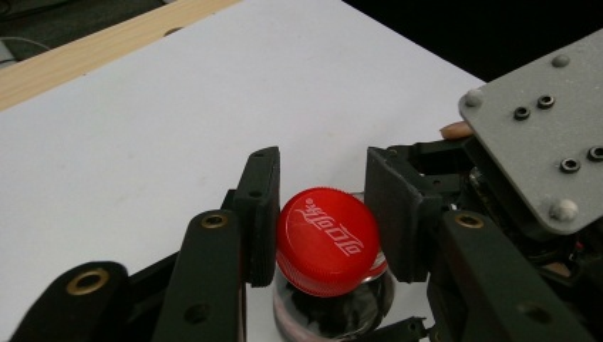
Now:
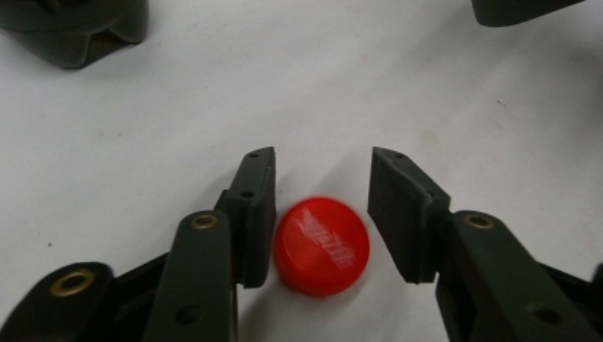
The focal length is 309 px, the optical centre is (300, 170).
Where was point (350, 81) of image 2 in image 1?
hidden
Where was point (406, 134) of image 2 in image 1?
hidden
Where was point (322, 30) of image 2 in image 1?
[301, 176]
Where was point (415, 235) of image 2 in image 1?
on the gripper
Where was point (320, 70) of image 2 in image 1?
hidden
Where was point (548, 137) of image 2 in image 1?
hidden
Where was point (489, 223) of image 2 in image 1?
on the gripper
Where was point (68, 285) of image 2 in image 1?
on the gripper
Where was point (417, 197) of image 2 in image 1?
on the gripper
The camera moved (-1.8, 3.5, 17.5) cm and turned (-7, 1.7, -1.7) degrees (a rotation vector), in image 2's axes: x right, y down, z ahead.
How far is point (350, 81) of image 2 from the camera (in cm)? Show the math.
Same point in image 1: hidden, so can't triangulate
Depth by eye ≈ 14.0 cm
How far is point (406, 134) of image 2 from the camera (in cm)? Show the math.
Same point in image 1: hidden, so can't triangulate
Depth by eye ≈ 13.3 cm
